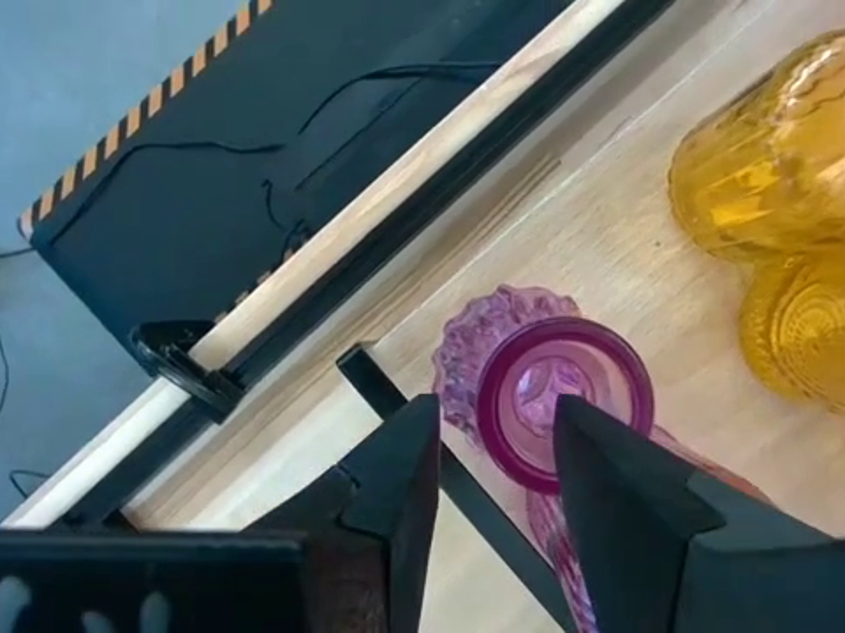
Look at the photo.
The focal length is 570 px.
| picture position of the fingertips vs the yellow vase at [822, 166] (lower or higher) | lower |
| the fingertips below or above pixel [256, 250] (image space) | below |
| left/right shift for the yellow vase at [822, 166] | 9.0 cm to the right |
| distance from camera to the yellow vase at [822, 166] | 15.3 cm |
